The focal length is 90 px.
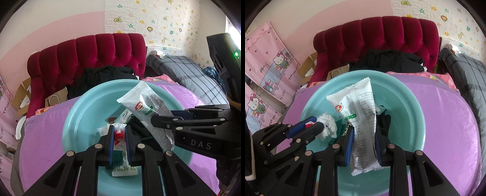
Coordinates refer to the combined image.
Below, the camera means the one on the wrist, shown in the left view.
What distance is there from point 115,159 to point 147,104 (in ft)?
0.41

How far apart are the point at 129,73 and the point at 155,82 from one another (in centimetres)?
55.4

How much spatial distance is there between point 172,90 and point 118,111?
10.44 inches

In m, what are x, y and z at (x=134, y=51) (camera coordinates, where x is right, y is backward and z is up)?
(0.164, -0.843, 0.549)

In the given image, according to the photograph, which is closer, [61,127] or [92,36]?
[61,127]

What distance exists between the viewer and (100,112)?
23.8 centimetres

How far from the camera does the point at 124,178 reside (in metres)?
0.15

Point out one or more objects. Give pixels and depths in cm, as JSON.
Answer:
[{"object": "teal basin", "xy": [84, 105], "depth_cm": 20.0}, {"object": "red headboard", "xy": [90, 52], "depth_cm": 70.0}, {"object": "purple cover", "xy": [45, 135], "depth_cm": 20.9}]

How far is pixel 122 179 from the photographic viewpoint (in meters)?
0.15

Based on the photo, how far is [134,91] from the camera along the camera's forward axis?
15.2cm

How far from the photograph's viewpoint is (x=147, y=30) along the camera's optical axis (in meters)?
0.84

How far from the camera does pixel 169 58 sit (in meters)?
1.07

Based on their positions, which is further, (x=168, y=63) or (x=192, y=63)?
(x=192, y=63)

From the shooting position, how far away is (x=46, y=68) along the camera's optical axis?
23.29 inches

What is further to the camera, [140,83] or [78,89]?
[78,89]

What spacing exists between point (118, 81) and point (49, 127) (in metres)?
0.26

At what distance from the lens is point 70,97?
2.057 ft

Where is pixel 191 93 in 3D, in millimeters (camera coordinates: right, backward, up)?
(359, -351, 56)
